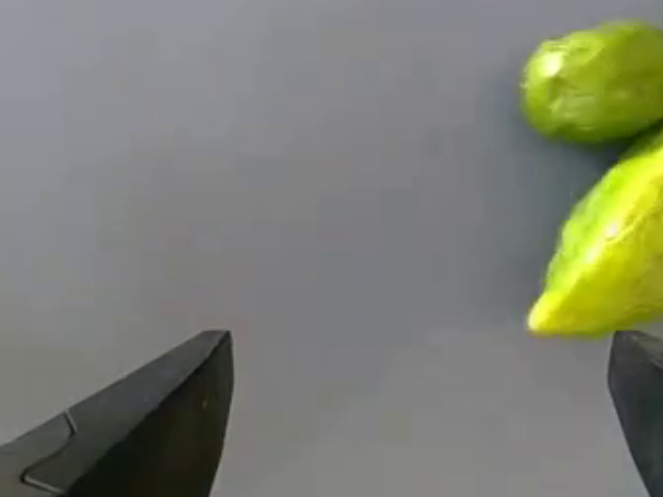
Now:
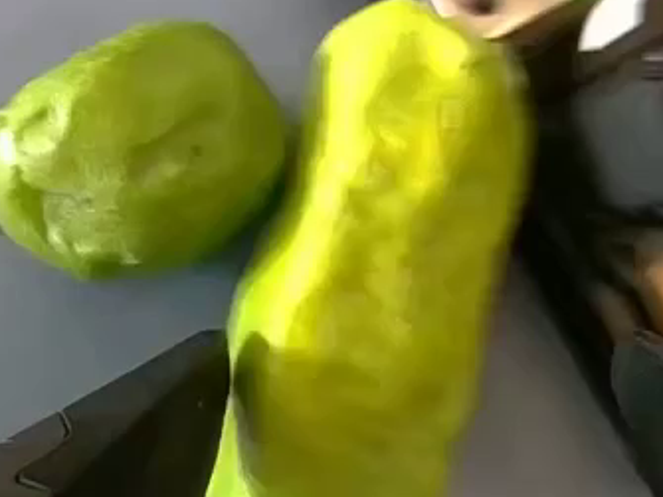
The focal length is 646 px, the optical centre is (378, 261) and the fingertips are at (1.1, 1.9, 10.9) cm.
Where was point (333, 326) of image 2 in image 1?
out of view
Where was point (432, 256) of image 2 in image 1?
out of view
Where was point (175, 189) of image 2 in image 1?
[620, 103]
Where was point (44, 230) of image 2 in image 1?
[552, 100]
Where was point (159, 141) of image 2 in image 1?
[624, 79]
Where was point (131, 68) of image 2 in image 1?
[627, 43]
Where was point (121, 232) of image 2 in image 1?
[587, 114]
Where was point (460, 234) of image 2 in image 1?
out of view
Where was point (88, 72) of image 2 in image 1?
[609, 38]
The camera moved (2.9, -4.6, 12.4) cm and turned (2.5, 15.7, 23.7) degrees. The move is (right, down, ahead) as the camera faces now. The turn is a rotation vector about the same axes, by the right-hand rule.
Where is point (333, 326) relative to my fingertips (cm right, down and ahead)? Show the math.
In image 1: out of view, so can't triangulate
Depth by eye: about 11.1 cm
Right of the camera = (x - centre x) * depth / focal length = (333 - 378) * 11.1 / 646 = -0.8 cm
Down from the camera = (y - centre y) * depth / focal length = (326 - 261) * 11.1 / 646 = 1.1 cm
From the fingertips = (right, down, depth) - fingertips = (-0.8, 1.1, 11.1) - (1.1, 1.9, 10.9) = (-1.9, -0.8, 0.2) cm
Between the fingers? yes
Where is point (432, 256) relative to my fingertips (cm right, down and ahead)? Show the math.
In image 1: out of view, so can't triangulate
Depth by eye: about 11.9 cm
Right of the camera = (x - centre x) * depth / focal length = (432 - 378) * 11.9 / 646 = 1.0 cm
Down from the camera = (y - centre y) * depth / focal length = (256 - 261) * 11.9 / 646 = -0.1 cm
From the fingertips = (right, down, depth) - fingertips = (1.0, -0.1, 11.9) - (1.1, 1.9, 10.9) = (-0.1, -2.0, 1.0) cm
Between the fingers? no
